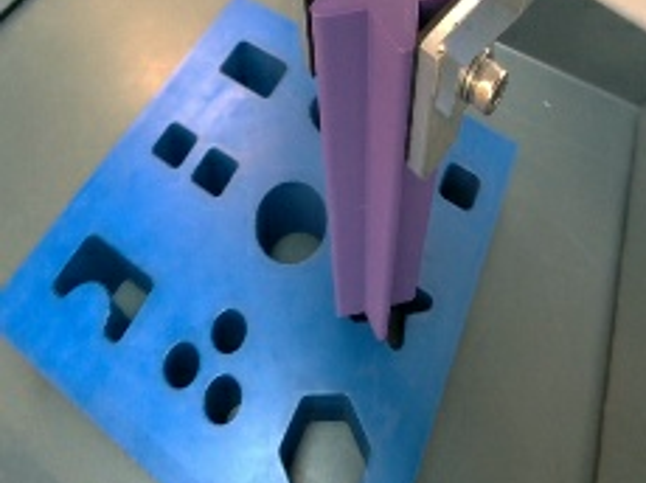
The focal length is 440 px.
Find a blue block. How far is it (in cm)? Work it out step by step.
Pixel: (178, 228)
Opposite edges: (85, 188), (443, 382)
Span in the image = sqrt((443 - 85)^2 + (382 - 188)^2) = 407 px
Physical span: about 22.7 cm
Depth = focal length * physical span / span in the image = 440 * 22.7 / 407 = 24.5 cm
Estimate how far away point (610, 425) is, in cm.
25.7
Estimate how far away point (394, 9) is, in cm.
11.9
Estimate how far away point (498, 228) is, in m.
0.322
